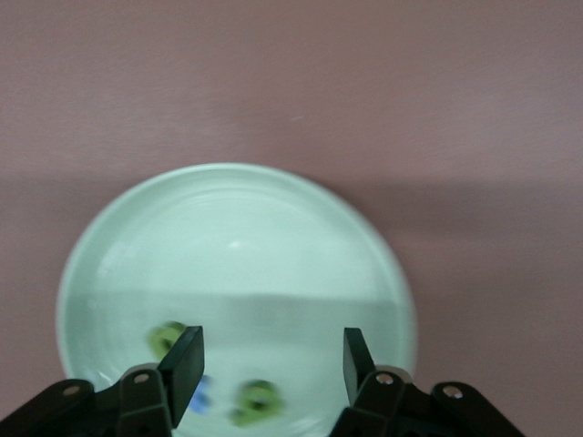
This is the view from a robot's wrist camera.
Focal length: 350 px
Compute the depth of the small blue letter at (x=201, y=398) in camera coordinates.
0.226 metres
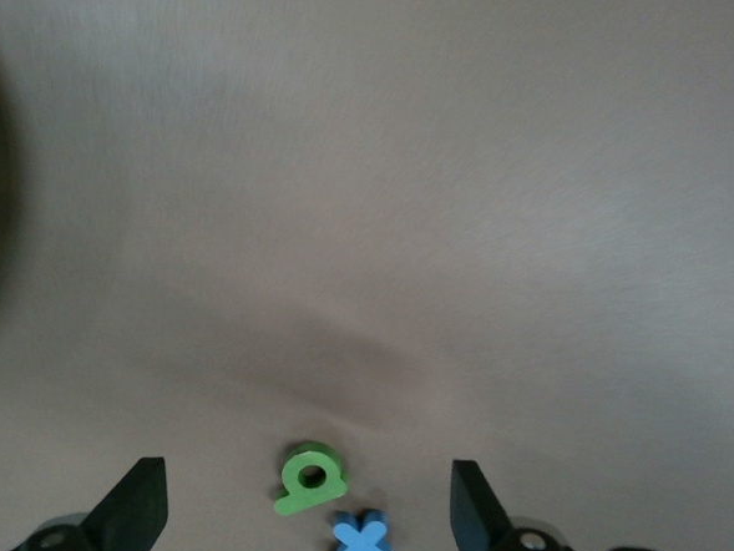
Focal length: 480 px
Compute the depth of the green q-shaped letter at (x=308, y=478) in camera coordinates.
0.204 metres
